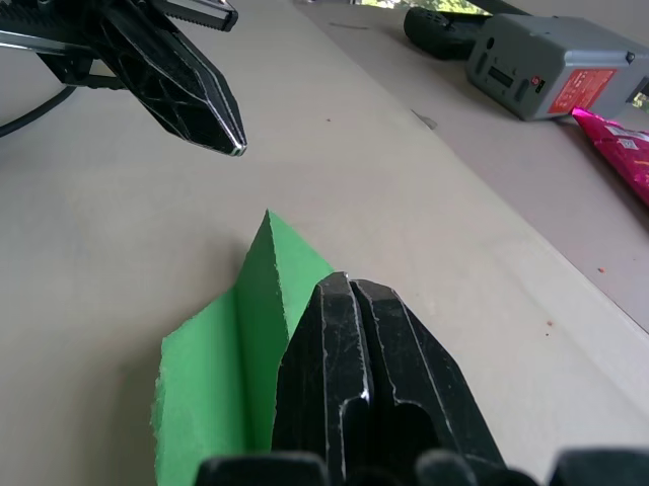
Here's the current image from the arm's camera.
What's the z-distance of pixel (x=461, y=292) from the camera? Around 21.0 centimetres.
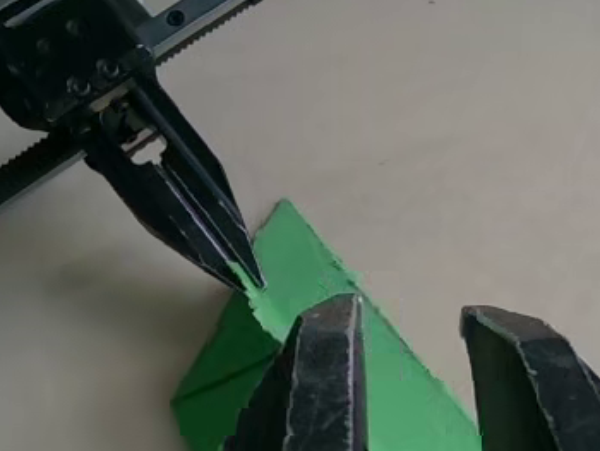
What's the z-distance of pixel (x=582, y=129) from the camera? Around 25.4 centimetres.
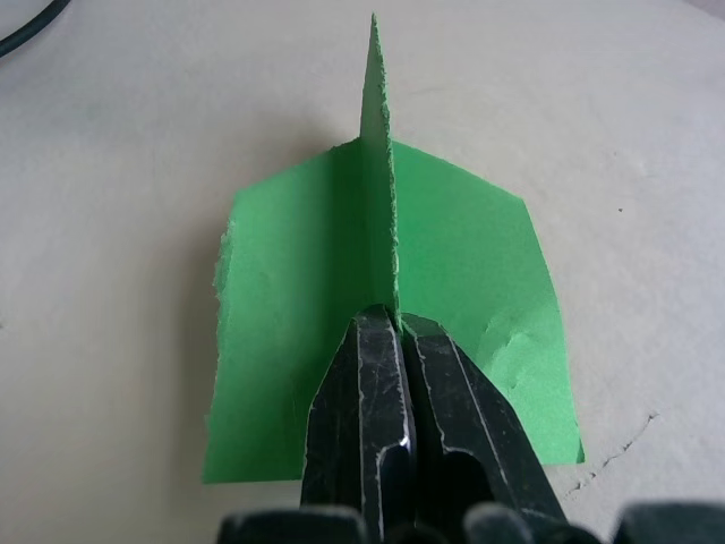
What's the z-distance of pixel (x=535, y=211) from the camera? Around 15.2 centimetres.
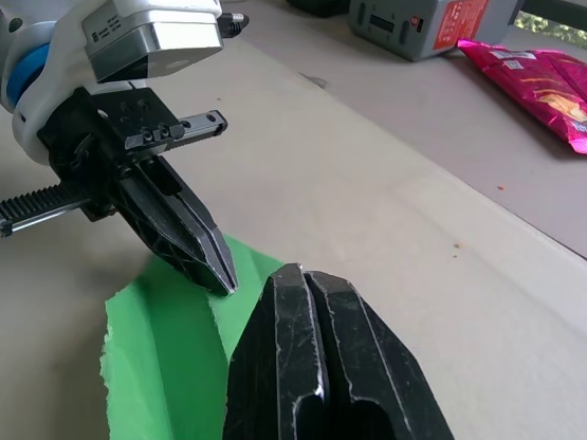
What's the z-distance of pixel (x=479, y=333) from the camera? Around 18.8 centimetres.
